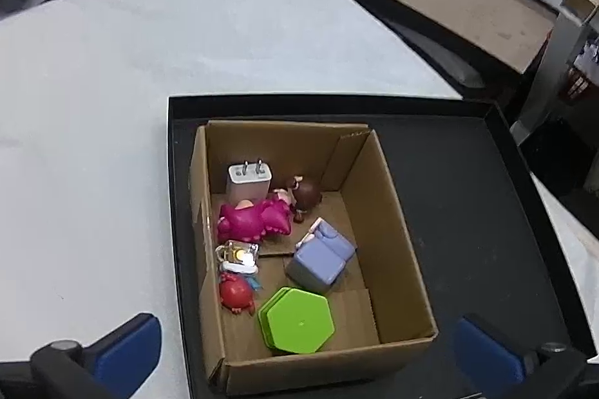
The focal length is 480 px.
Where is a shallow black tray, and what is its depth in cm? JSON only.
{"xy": [522, 226], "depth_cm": 54.8}
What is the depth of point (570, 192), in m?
0.923
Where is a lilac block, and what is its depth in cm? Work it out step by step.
Location: (320, 257)
Opposite edges: (298, 242), (341, 276)
Size in the image = sqrt((341 - 298)**2 + (276 - 242)**2) = 55 px
True size ~ 4.5 cm
Depth = focal length * true size / size in the image = 480 * 4.5 / 55 = 39.3 cm
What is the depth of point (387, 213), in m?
0.401
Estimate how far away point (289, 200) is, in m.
0.455
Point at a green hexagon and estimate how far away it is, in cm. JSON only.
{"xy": [297, 321], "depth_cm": 34.8}
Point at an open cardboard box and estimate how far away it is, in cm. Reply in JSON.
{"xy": [399, 226], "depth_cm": 38.2}
